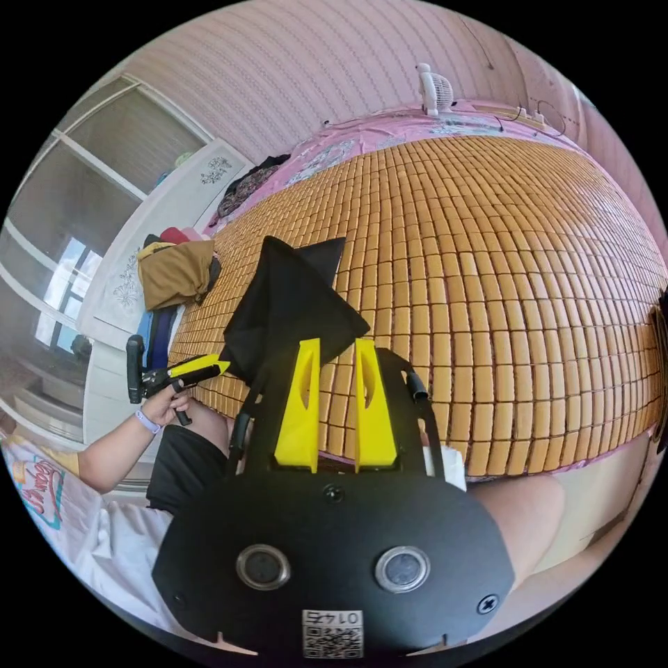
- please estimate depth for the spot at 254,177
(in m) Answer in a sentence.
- The camera is separated from the spot at 254,177 by 0.875 meters.
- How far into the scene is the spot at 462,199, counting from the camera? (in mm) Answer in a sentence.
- The depth of the spot at 462,199 is 249 millimeters.
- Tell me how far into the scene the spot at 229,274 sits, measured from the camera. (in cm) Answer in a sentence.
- From the viewpoint of this photo, the spot at 229,274 is 54.5 centimeters away.
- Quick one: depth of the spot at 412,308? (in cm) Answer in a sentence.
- From the lens, the spot at 412,308 is about 23.5 centimeters away.
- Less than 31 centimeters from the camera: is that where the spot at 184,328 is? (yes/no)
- No
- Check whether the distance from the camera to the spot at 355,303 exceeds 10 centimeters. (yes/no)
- Yes
